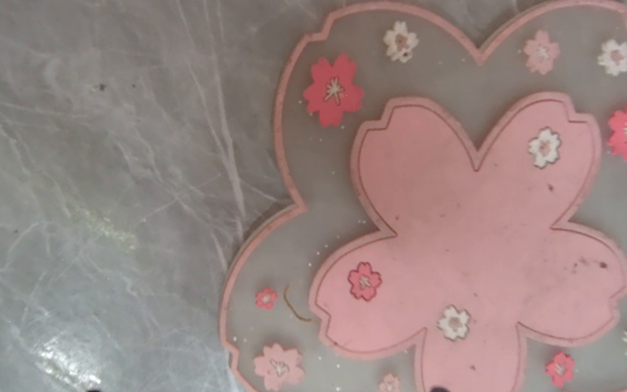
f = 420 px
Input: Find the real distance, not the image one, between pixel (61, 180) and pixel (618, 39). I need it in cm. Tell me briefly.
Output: Estimated: 16.9 centimetres.
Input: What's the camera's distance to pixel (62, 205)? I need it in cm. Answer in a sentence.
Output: Its depth is about 11.5 centimetres.
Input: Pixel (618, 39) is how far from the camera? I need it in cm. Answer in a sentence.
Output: It's 13.4 centimetres away.
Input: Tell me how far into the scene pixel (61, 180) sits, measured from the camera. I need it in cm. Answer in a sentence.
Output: The depth is 11.4 centimetres.
